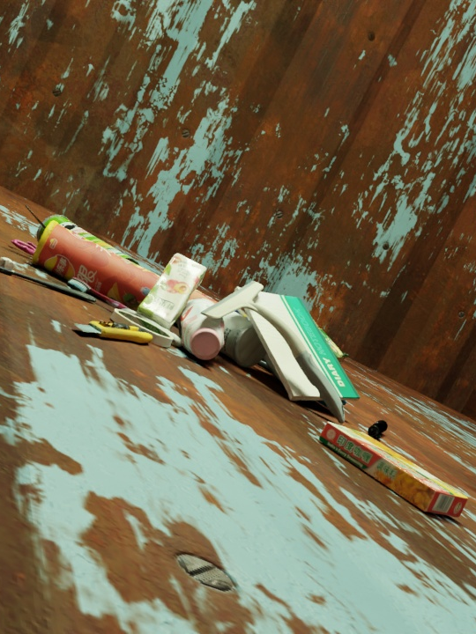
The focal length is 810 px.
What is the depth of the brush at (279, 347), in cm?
133.2
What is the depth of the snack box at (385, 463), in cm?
89.2
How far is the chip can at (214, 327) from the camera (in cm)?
131.6
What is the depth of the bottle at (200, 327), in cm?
113.5
